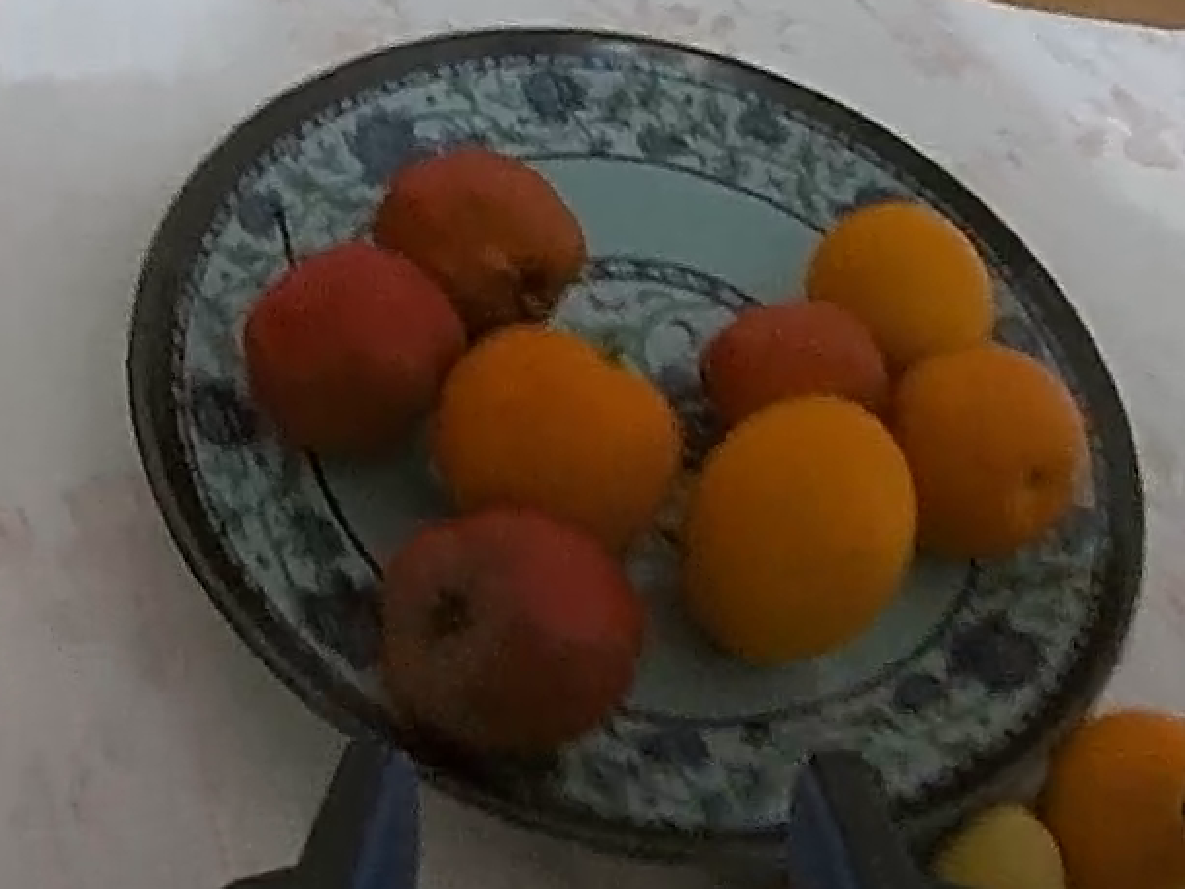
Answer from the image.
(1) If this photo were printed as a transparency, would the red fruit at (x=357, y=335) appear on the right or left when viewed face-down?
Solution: Right
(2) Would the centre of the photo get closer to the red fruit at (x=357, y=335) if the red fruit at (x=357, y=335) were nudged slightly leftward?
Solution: No
